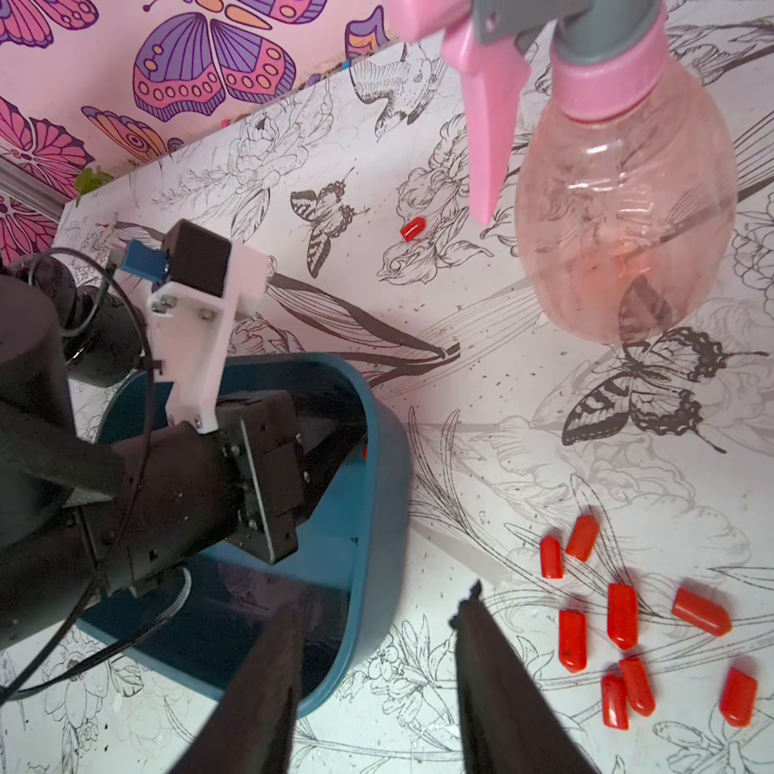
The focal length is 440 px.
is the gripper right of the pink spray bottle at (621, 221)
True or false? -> false
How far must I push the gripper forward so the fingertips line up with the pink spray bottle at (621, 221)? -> Approx. 9.9 centimetres.
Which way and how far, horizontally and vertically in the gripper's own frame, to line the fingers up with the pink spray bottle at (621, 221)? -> 8.5 centimetres to the right and 6.6 centimetres up.
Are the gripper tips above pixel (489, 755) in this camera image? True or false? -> True.
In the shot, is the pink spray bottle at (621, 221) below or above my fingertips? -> Above.
